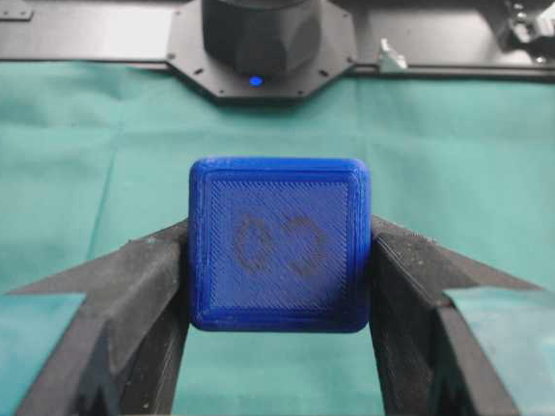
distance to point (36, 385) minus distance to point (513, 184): -19.1 inches
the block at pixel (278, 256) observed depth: 6.4 inches
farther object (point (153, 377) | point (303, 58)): Point (303, 58)
